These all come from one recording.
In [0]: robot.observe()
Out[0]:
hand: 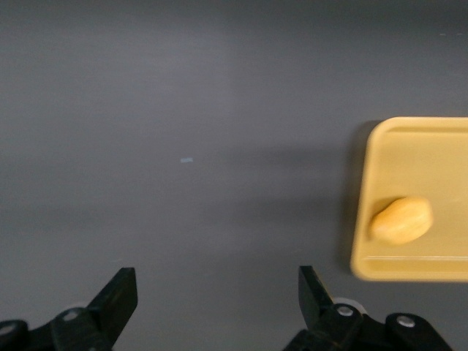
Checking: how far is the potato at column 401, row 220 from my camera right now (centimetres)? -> 41.9
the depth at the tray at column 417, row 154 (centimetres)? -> 42.7
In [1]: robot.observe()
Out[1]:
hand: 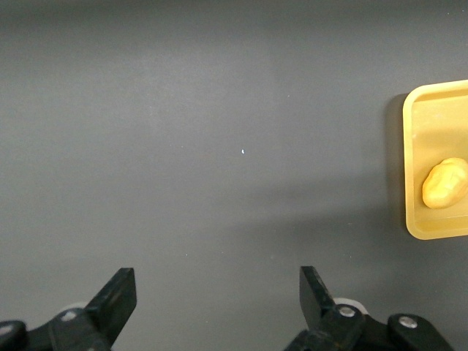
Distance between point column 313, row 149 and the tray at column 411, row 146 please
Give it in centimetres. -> 16.3
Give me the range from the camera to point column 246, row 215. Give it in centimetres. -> 52.3
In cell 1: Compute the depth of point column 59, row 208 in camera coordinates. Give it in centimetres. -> 52.3
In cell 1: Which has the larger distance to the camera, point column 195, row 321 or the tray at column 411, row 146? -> point column 195, row 321
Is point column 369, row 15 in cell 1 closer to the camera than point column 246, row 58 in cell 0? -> No.
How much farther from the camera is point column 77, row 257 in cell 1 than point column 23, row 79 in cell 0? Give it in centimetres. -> 13.4
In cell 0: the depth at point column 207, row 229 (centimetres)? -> 47.1
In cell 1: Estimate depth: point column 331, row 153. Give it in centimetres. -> 50.2
